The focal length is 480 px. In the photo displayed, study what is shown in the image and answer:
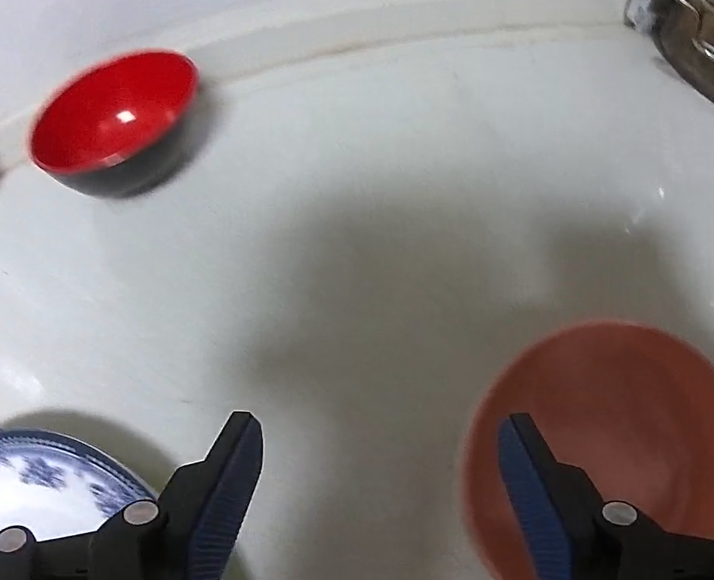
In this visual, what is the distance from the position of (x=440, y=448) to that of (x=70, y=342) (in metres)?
0.214

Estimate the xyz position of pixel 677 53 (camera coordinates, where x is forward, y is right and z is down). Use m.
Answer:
(0.396, 0.356, -0.270)

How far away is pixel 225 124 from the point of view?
1.077ft

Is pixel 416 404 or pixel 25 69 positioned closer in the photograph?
pixel 416 404

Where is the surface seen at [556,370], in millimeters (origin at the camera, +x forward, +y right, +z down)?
(183, 82, 33)

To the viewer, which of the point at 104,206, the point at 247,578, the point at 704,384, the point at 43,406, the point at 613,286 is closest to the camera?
the point at 704,384

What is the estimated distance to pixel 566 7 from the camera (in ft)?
1.350

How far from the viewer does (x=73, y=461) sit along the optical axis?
0.183m

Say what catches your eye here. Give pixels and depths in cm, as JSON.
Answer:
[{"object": "brown-red plate", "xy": [618, 440], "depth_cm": 18.1}, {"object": "blue-patterned white plate", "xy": [22, 517], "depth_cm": 18.1}, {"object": "red-and-black bowl", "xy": [115, 131], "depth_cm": 29.6}]

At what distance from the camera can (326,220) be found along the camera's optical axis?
28.4 centimetres

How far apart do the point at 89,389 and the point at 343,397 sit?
0.459 ft

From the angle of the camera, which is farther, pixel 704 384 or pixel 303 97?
pixel 303 97

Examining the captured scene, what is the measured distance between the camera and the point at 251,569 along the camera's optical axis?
186mm

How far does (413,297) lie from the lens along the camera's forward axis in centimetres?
25.8

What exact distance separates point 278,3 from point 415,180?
0.619 feet

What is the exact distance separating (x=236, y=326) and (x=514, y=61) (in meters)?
0.336

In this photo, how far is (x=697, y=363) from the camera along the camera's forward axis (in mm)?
162

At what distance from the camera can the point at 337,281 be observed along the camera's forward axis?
263 mm
